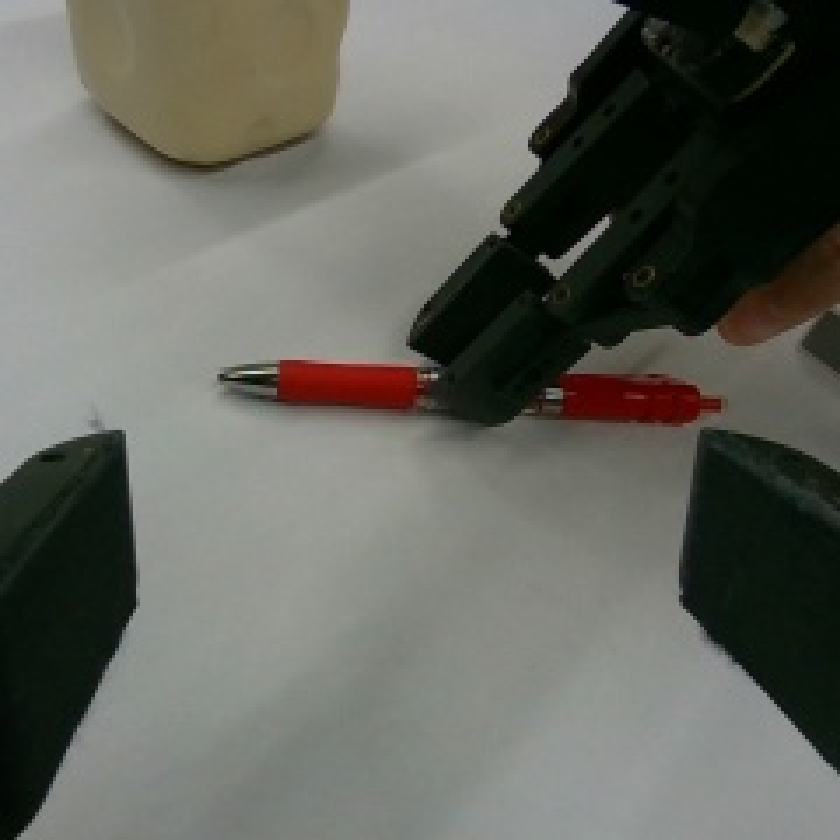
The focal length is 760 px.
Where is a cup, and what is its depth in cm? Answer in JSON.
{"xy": [208, 68], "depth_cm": 25.2}
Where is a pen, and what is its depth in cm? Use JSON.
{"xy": [344, 379], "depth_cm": 21.0}
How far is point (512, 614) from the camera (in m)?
0.179
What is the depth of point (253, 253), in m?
0.258
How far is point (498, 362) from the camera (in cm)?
19.4
